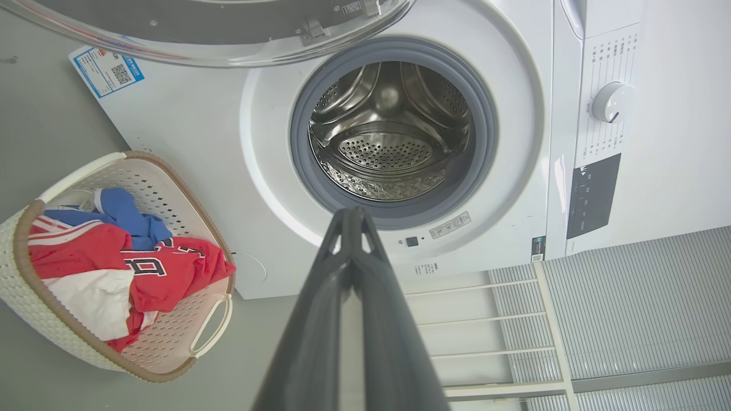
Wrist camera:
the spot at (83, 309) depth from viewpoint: 331 mm.
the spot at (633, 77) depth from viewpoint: 384 mm.
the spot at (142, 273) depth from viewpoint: 398 mm.
